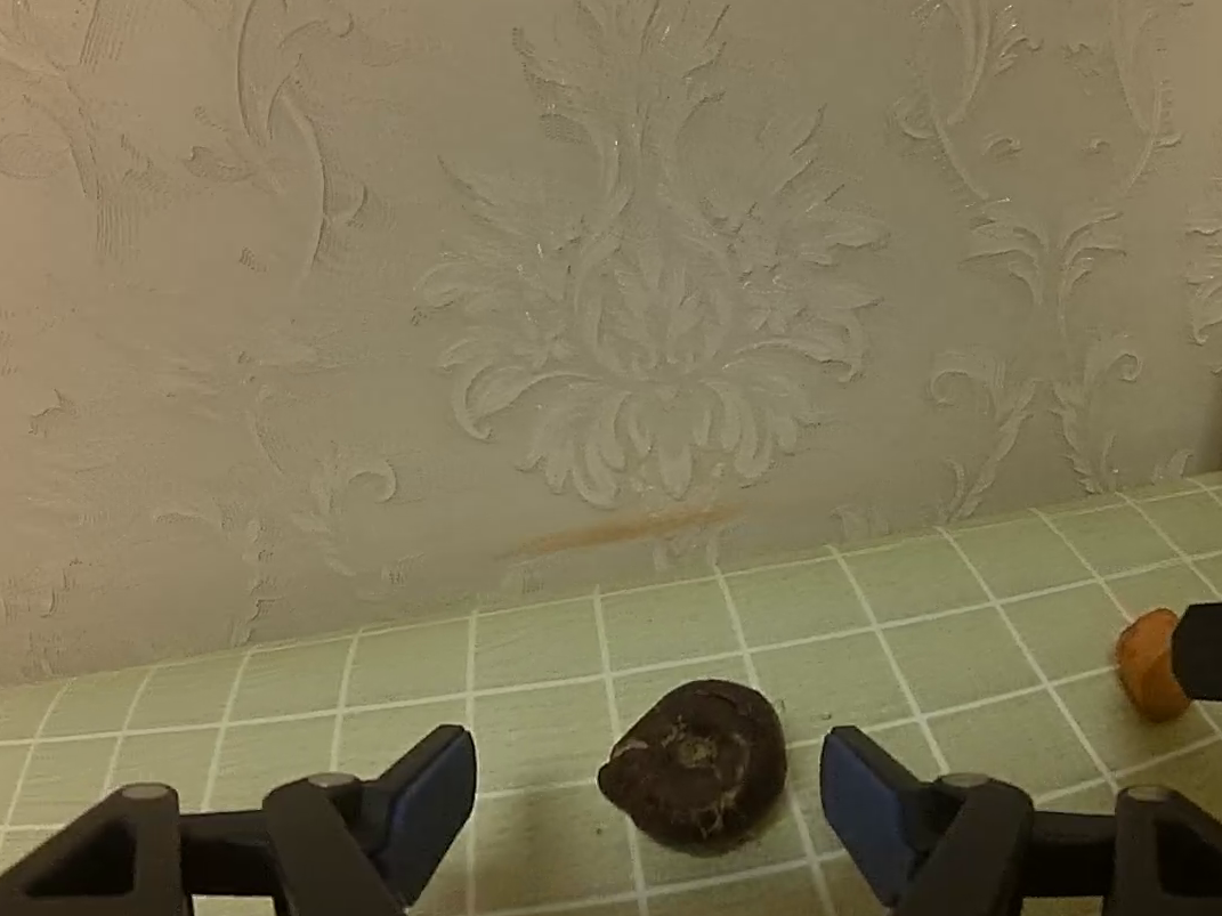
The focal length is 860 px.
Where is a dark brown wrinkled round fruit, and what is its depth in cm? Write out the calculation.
Pixel: (696, 778)
Edge pixels: (641, 832), (770, 703)
Size in the image = sqrt((770 - 641)^2 + (832 - 703)^2) = 182 px
Physical size ≈ 3.9 cm
Distance = focal length * physical size / size in the image = 860 * 3.9 / 182 = 18.4 cm
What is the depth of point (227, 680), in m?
0.24
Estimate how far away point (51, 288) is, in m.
0.20
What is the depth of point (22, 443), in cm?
22.6
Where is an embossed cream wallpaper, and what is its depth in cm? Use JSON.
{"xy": [559, 168], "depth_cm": 21.7}
